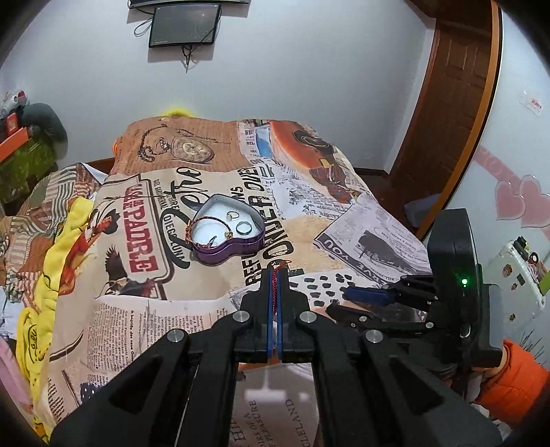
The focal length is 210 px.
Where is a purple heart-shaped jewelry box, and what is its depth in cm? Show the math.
Position in the image: (222, 207)
Endpoints: (190, 236), (261, 216)
Span in the image = √((261 - 190)² + (236 - 216)²) = 74 px
Real span ≈ 10.1 cm
Depth = focal length · real span / span in the image = 210 · 10.1 / 74 = 28.7 cm
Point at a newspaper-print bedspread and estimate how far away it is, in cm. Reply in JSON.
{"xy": [134, 281], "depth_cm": 20.6}
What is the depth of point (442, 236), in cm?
9.3
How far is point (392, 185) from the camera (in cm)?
202.0
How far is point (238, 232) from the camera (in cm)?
28.0
